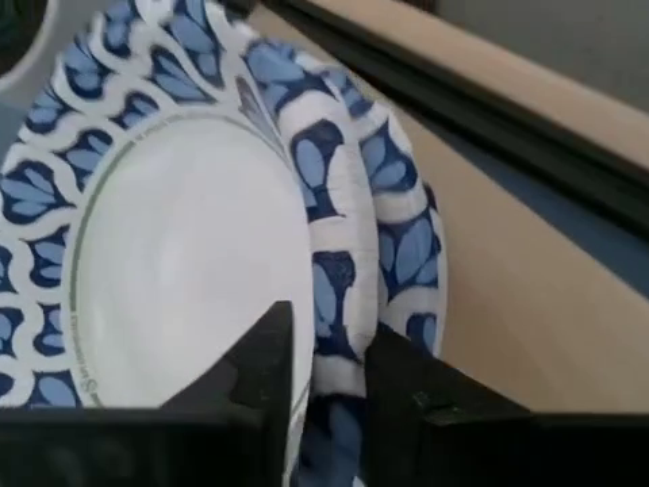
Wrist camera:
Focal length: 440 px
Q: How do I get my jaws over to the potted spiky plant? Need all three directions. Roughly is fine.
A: 153 millimetres to the left; 80 millimetres up; 166 millimetres forward.
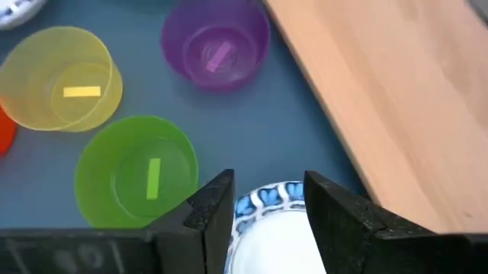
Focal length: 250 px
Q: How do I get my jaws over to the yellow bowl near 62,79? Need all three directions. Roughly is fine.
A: 234 millimetres to the left; 18 millimetres up; 210 millimetres forward.
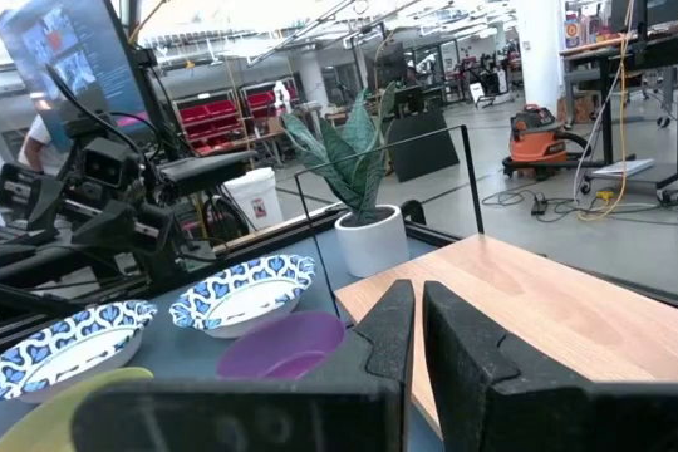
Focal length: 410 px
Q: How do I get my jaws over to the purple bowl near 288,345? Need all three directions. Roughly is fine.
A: 102 millimetres to the left; 201 millimetres down; 251 millimetres forward.
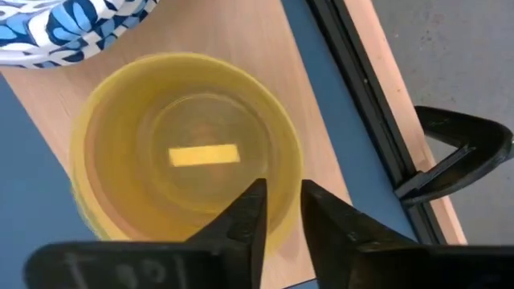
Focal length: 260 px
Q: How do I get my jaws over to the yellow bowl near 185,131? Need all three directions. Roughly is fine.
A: 54 millimetres to the left; 9 millimetres up; 54 millimetres forward.
